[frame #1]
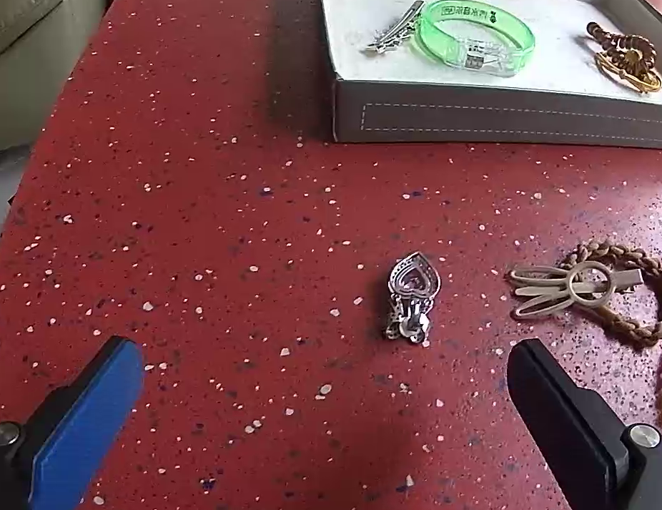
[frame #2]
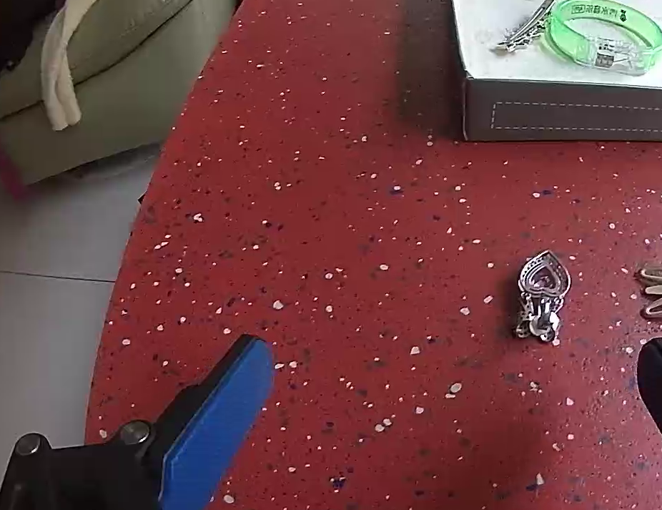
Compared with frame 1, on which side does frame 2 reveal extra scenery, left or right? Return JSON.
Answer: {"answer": "left"}
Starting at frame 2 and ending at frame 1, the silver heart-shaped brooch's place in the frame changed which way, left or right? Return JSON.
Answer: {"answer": "left"}
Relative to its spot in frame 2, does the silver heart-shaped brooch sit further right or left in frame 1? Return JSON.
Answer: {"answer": "left"}
